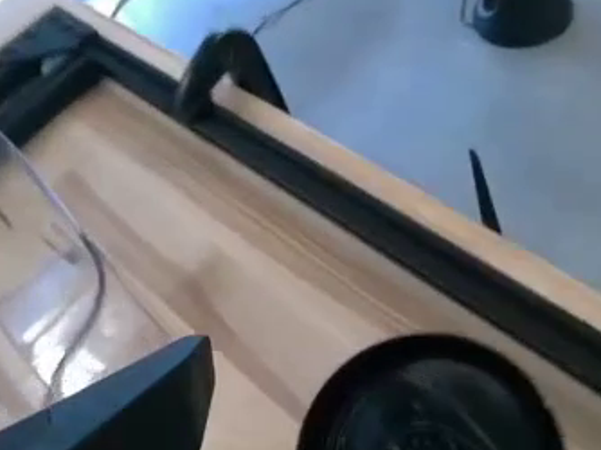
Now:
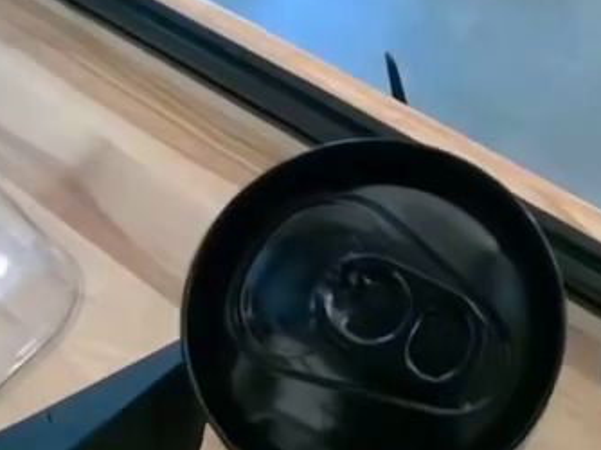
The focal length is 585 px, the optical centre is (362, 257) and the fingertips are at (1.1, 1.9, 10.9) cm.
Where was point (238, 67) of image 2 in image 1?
[333, 192]
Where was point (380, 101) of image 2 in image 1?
[456, 223]
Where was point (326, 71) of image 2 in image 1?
[413, 195]
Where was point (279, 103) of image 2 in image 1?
[366, 223]
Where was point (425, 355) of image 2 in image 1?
out of view
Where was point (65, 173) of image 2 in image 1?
[186, 277]
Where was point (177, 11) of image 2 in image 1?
[283, 143]
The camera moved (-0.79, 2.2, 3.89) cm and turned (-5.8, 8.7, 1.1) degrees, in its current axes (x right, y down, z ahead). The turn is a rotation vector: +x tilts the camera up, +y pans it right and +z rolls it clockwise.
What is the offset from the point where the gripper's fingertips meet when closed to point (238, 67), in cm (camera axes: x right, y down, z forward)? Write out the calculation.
Match in image 1: (333, 192)
Lens distortion: small
Without the rotation = (333, 192) rotated by (5.8, -8.7, -1.1) degrees = (239, 131)
Shift in y = 131 - 67 = 64 px
Pixels from centre = 131 - 257 = -126 px
Depth = (focal length · move down - pixels from centre · move ahead) / shift = (585 · 2.2 - (-126) · 3.89) / 64 = (1287 - (-490.14)) / 64 = 1777.14 / 64 = 27.8 cm
Right of the camera = (x - centre x) · depth / focal length = (238 - 362) · 27.8 / 585 = -5.9 cm
Down from the camera = (y - centre y) · depth / focal length = (67 - 257) · 27.8 / 585 = -9.0 cm
Offset = (right, down, depth) - fingertips = (-5.9, -9.0, 27.8) - (1.1, 1.9, 10.9) = (-7.0, -10.9, 16.9) cm
Between the fingers? no
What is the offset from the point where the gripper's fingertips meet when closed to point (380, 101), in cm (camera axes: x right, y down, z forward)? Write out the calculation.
Match in image 1: (456, 223)
Lens distortion: small
Without the rotation = (456, 223) rotated by (5.8, -8.7, -1.1) degrees = (366, 163)
Shift in y = 163 - 101 = 62 px
Pixels from centre = 163 - 257 = -94 px
Depth = (focal length · move down - pixels from centre · move ahead) / shift = (585 · 2.2 - (-94) · 3.89) / 62 = (1287 - (-365.66)) / 62 = 1652.66 / 62 = 26.7 cm
Right of the camera = (x - centre x) · depth / focal length = (380 - 362) · 26.7 / 585 = 0.8 cm
Down from the camera = (y - centre y) · depth / focal length = (101 - 257) · 26.7 / 585 = -7.1 cm
Offset = (right, down, depth) - fingertips = (0.8, -7.1, 26.7) - (1.1, 1.9, 10.9) = (-0.3, -9.0, 15.8) cm
Between the fingers? no
